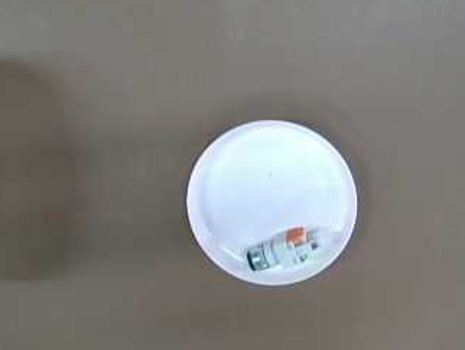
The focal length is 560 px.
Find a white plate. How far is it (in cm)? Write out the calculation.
Location: (270, 177)
Endpoints: (197, 165), (347, 240)
Size in the image = √((347 - 197)² + (240 - 165)²) = 168 px
Real size ≈ 18.2 cm
Distance = focal length × real size / size in the image = 560 × 18.2 / 168 = 60.7 cm
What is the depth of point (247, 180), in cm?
61.3
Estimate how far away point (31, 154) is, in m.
0.625
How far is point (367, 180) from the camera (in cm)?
61.3
